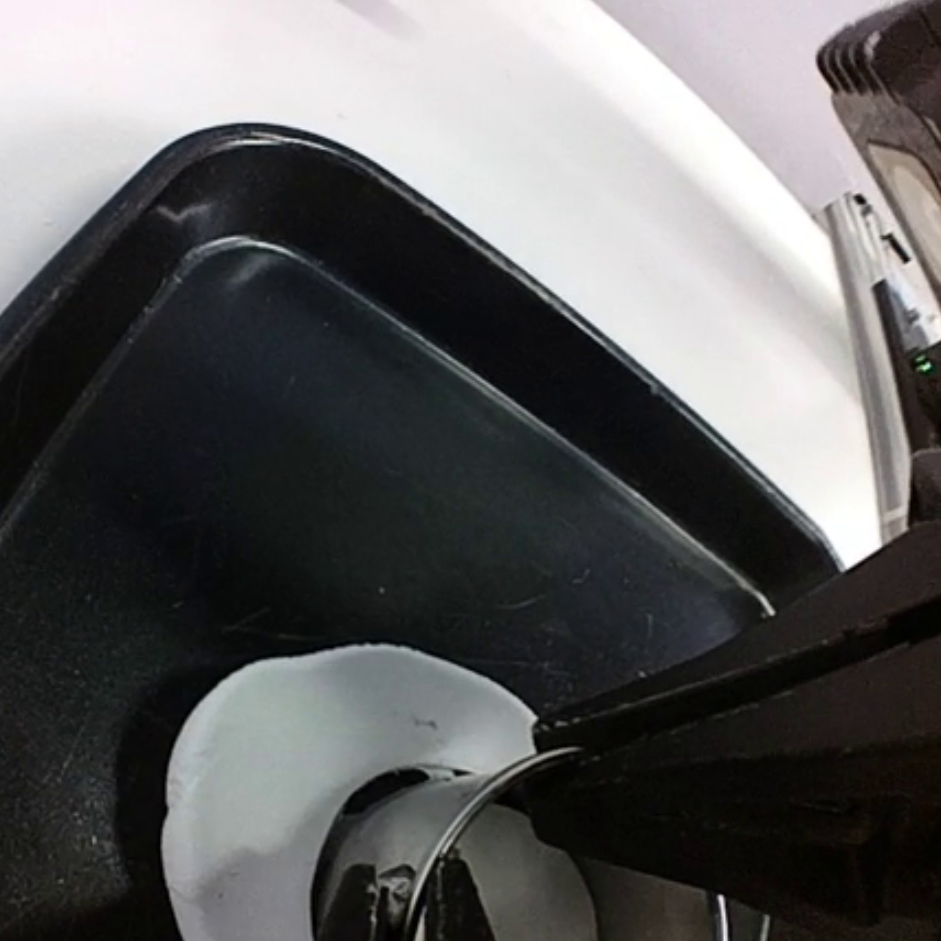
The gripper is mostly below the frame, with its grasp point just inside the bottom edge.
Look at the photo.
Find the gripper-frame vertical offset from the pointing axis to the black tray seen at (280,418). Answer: 35 millimetres up
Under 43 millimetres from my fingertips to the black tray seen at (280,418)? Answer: no
